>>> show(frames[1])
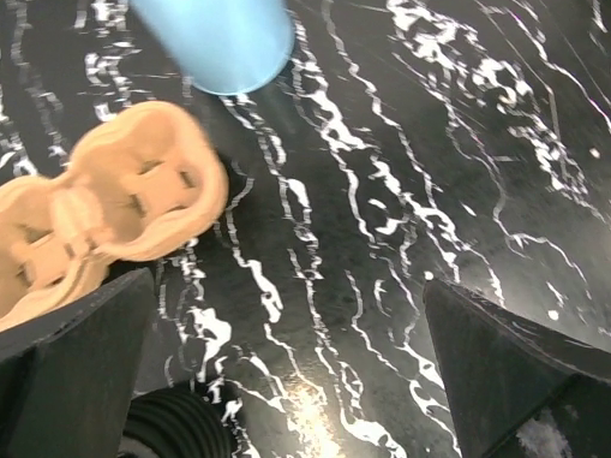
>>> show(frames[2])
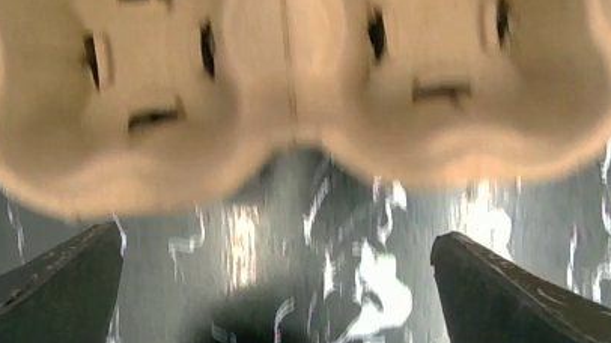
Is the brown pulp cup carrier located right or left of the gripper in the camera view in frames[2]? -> right
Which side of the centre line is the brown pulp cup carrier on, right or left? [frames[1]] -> left
